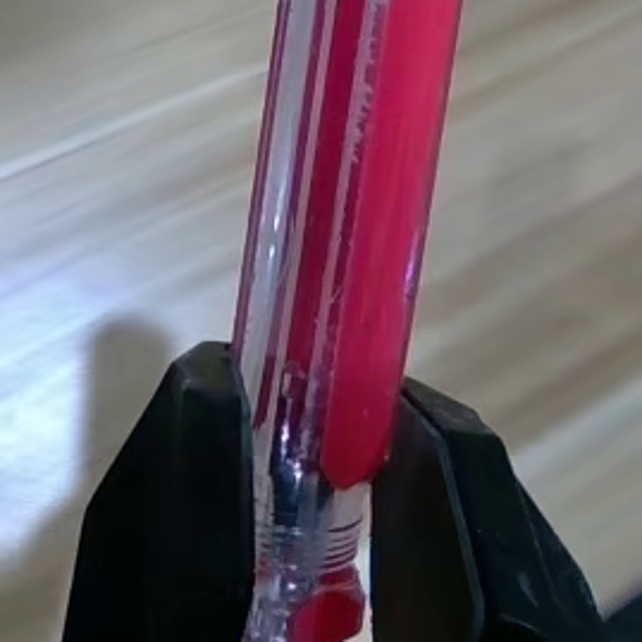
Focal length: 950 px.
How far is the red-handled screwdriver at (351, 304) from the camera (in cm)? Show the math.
Actual size ≈ 2.0 cm
Edge pixels: (242, 289), (412, 313)
Size in pixels = √((412 − 242)² + (313 − 289)²) = 172 px
Depth = focal length × actual size ÷ size in pixels = 950 × 2.0 ÷ 172 = 11.0 cm
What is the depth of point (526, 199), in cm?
28.8
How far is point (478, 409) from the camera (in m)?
0.27
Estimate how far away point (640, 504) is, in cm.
27.2
